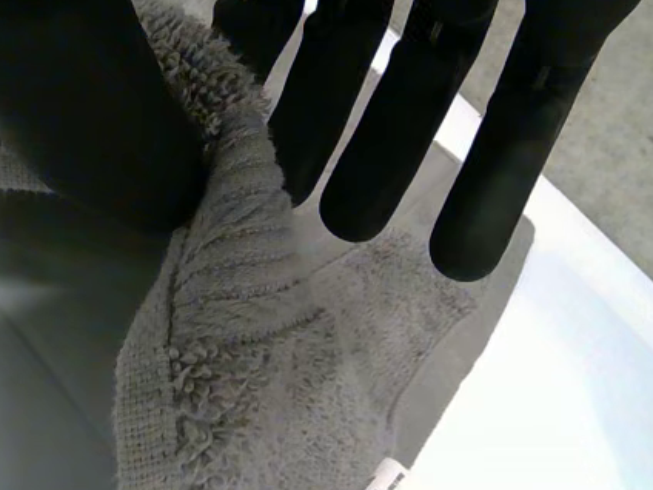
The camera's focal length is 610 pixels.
Operator: distance from camera to the spot at (619, 28)?
Options: 109.8 centimetres | 155.8 centimetres | 77.4 centimetres | 54.6 centimetres
Robot: 54.6 centimetres
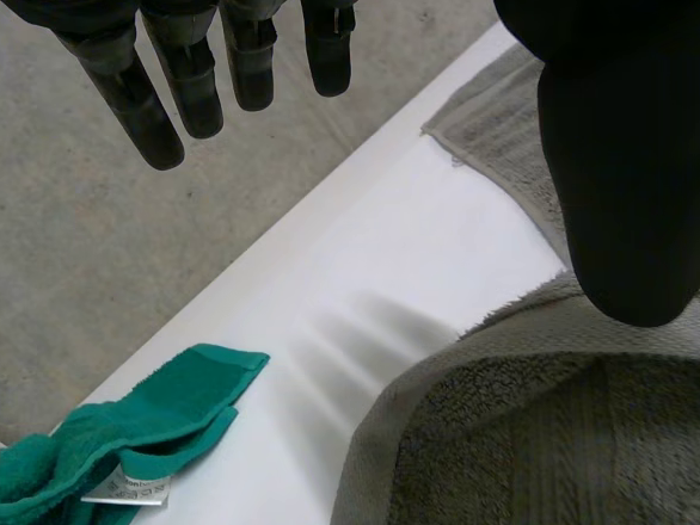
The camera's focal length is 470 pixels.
Operator: distance from camera to the spot at (0, 353)?
Options: 28.7 centimetres | 100.3 centimetres | 53.7 centimetres
Robot: 53.7 centimetres
